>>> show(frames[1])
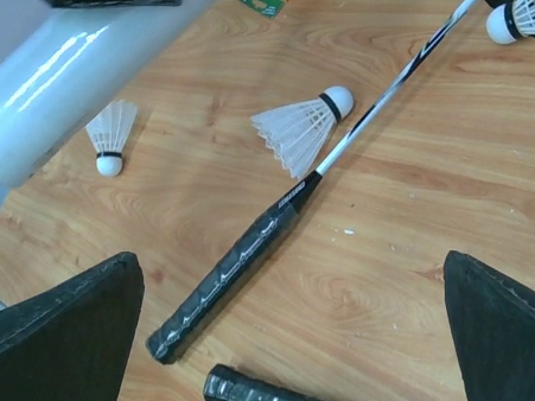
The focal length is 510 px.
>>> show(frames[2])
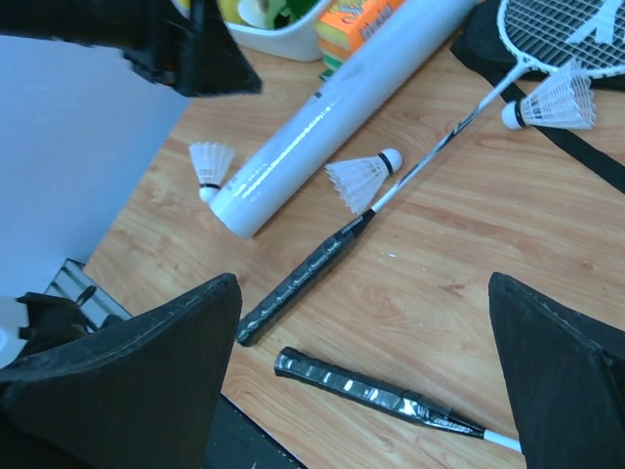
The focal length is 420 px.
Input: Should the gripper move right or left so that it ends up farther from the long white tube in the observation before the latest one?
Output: Right.
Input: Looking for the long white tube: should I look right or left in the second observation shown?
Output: Right.
